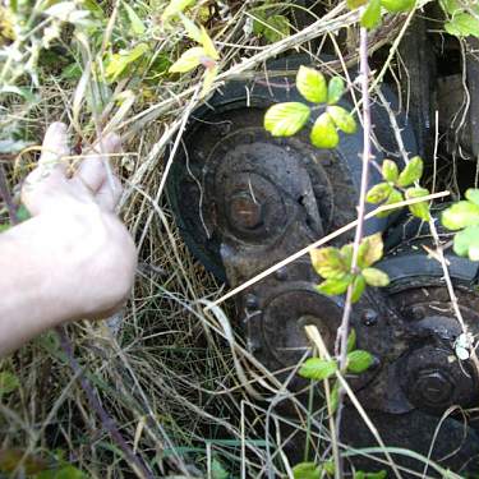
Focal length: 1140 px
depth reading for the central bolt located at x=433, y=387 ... 133 centimeters
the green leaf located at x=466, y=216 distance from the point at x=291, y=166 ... 42 centimeters
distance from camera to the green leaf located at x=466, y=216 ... 97 centimeters
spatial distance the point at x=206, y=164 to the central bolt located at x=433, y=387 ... 39 centimeters
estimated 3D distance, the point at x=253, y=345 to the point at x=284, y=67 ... 34 centimeters
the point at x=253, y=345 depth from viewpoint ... 140 centimeters
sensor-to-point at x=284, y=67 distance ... 136 centimeters
